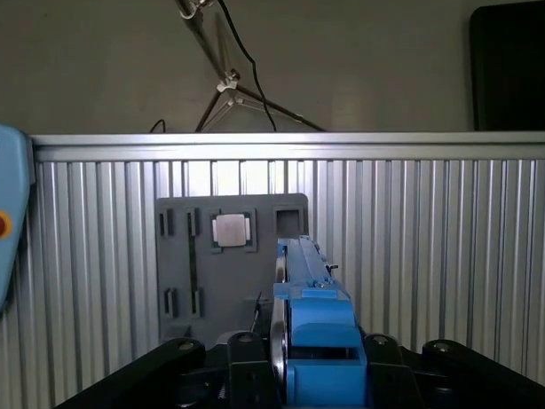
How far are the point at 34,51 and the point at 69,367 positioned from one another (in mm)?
1232

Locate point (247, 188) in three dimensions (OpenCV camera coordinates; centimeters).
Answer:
(-3.4, -2.2, 47.6)

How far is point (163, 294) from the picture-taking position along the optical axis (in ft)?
1.504

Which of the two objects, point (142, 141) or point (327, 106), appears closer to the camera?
point (142, 141)

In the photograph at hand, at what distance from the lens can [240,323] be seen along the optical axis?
1.568ft

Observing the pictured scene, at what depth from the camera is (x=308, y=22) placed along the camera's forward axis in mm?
1229

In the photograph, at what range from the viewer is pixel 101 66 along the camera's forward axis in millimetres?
1247

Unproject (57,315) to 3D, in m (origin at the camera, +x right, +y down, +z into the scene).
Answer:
(-0.304, 0.157, 0.489)

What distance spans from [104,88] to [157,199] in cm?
98.9

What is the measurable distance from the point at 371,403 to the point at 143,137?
46.2 cm

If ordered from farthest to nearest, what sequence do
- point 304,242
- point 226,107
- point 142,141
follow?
point 226,107
point 142,141
point 304,242

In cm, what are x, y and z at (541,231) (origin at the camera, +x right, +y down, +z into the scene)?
(37.6, 3.7, 47.7)

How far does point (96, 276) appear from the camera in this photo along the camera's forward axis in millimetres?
485

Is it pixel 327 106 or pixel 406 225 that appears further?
pixel 327 106

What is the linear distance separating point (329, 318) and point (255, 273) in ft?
1.245

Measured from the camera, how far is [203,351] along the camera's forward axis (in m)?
0.101

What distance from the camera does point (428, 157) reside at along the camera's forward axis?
0.472 metres

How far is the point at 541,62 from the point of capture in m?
1.140

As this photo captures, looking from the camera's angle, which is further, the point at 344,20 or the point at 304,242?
the point at 344,20

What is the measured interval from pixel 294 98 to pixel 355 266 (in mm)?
891

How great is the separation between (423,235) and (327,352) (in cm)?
42.5

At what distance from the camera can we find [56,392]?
0.494 meters

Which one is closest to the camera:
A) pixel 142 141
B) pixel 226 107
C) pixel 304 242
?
pixel 304 242
